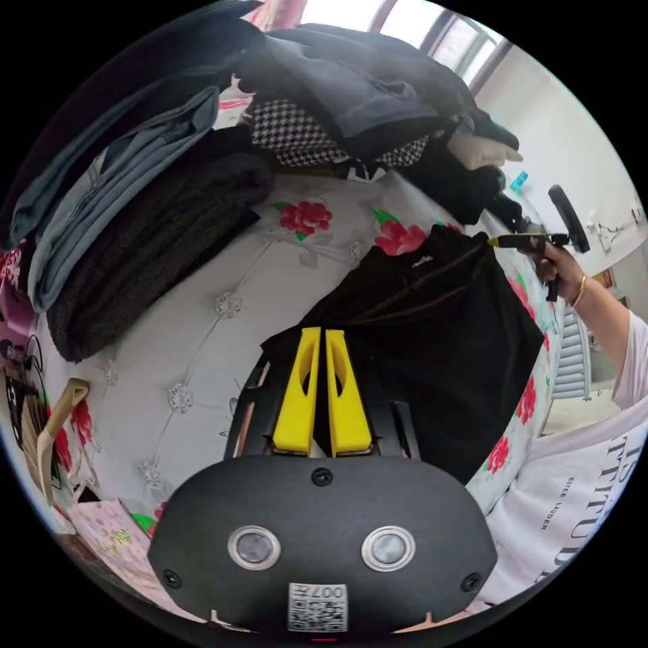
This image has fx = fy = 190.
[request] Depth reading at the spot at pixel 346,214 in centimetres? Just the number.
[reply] 29.0
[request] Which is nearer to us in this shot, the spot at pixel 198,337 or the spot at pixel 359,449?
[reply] spot at pixel 359,449
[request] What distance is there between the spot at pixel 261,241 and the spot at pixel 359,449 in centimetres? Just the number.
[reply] 26.9
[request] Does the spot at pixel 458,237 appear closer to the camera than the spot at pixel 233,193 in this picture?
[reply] nope
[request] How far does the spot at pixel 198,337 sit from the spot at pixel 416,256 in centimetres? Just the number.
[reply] 33.8
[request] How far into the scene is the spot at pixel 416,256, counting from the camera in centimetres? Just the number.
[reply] 28.2
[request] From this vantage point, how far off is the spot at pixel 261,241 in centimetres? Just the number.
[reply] 24.3
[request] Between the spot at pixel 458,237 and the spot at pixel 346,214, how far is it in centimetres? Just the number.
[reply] 23.6
